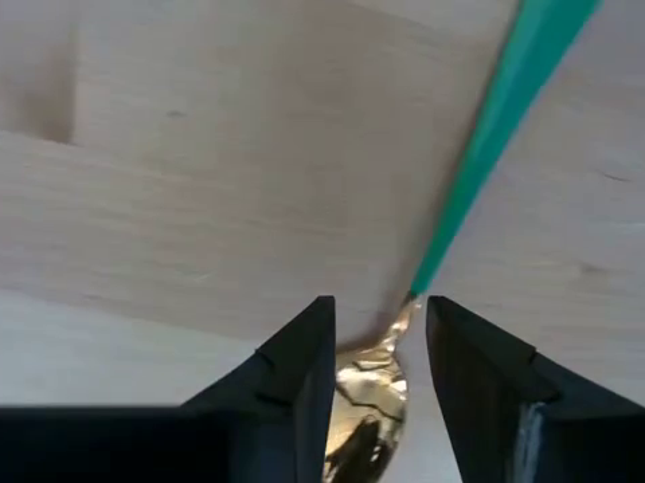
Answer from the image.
Find the left/right offset of the spoon @ [481, 148] relative to the tips of the gripper. In m, please. Answer in JSON. Count left as positive.

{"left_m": -0.024}

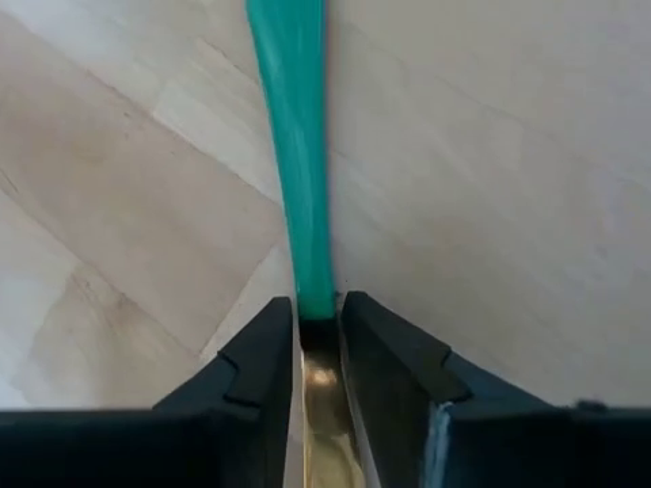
Find the left/right offset of the green handle @ [293, 136] relative to the tips of the gripper. In m, please. Answer in JSON. Count left as positive.

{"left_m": 0.008}

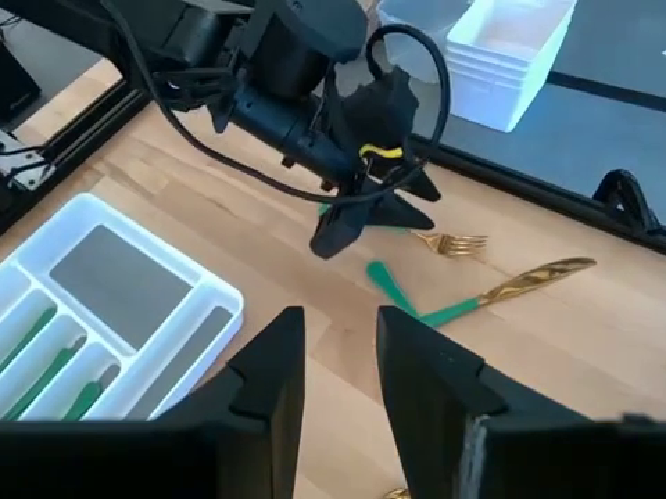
Find the left/right offset of the fork @ [451, 243] relative to the tips of the gripper. In m, please. Answer in JSON. Use signs: + is left.

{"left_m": -0.154}

